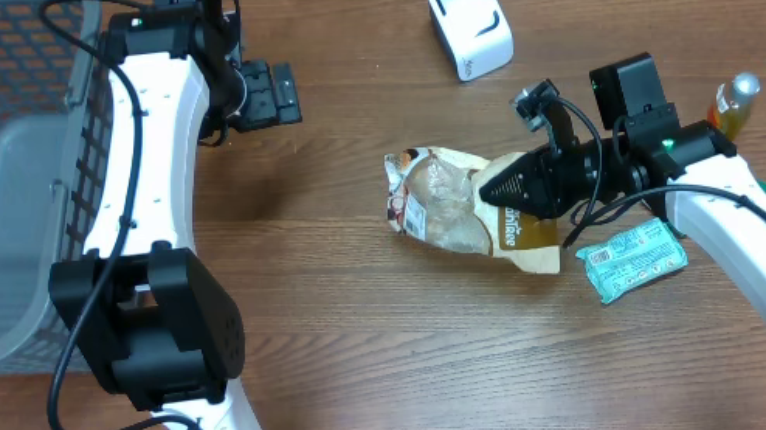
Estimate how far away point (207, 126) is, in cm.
74.5
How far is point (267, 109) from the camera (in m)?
0.750
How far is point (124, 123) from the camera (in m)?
0.524
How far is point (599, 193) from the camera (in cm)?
70.7
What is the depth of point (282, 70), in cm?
78.2
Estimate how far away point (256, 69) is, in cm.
75.3
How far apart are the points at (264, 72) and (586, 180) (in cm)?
36.0
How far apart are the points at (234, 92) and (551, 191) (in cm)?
32.7
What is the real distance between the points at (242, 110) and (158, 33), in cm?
17.9
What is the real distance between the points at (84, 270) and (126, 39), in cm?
20.4
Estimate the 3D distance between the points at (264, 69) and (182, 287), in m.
0.360
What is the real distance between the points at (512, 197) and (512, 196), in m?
0.014
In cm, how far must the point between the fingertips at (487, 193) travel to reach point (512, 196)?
2.8
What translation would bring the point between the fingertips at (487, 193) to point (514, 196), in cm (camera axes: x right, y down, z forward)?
2.9, 0.4, -0.7
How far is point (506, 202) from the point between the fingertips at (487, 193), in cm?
3.0
